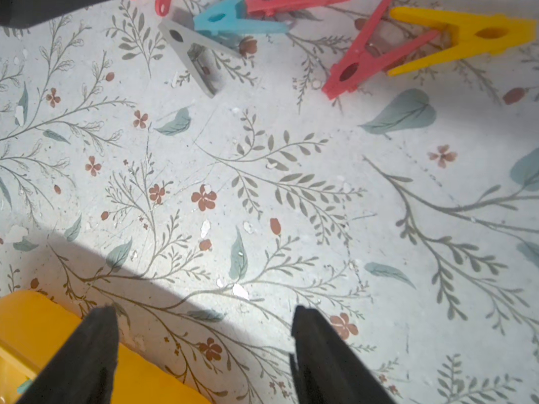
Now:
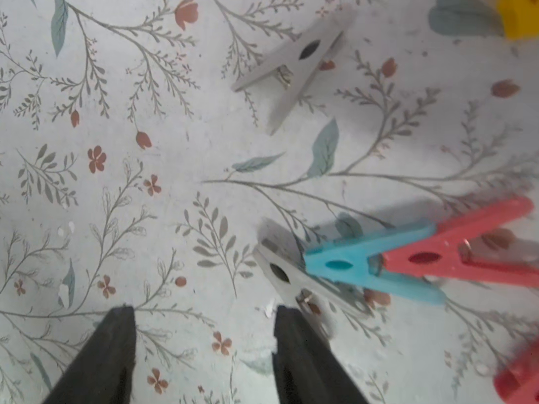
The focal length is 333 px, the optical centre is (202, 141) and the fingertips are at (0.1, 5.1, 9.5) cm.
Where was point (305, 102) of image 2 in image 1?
out of view
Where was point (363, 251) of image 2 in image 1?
[232, 1]
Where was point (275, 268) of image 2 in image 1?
[174, 33]
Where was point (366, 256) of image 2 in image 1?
[234, 4]
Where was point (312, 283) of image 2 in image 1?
[199, 37]
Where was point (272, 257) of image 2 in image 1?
[172, 24]
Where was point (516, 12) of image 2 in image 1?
out of view
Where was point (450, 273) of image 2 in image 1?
[288, 2]
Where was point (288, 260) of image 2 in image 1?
[183, 24]
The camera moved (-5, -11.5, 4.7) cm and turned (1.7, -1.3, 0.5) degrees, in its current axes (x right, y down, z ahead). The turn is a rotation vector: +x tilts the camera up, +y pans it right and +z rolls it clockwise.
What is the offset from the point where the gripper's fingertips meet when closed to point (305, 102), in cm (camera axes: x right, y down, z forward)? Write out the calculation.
Match in image 1: out of view, so can't triangulate
Depth ≈ 16.5 cm
Right of the camera = (x - centre x) * depth / focal length = (305 - 202) * 16.5 / 333 = 5.1 cm
Down from the camera = (y - centre y) * depth / focal length = (102 - 141) * 16.5 / 333 = -1.9 cm
From the fingertips = (right, down, depth) - fingertips = (5.1, -1.9, 16.5) - (0.1, 5.1, 9.5) = (5.0, -7.0, 7.0) cm
Is that point where the fingertips would close? no
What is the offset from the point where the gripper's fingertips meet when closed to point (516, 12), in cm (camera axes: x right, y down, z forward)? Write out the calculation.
Match in image 1: out of view, so can't triangulate
Depth ≈ 12.2 cm
Right of the camera ≈ 11.6 cm
Down from the camera ≈ -4.4 cm
From the fingertips = (right, down, depth) - fingertips = (11.6, -4.4, 12.2) - (0.1, 5.1, 9.5) = (11.5, -9.5, 2.7) cm
Is that point where the fingertips would close? no
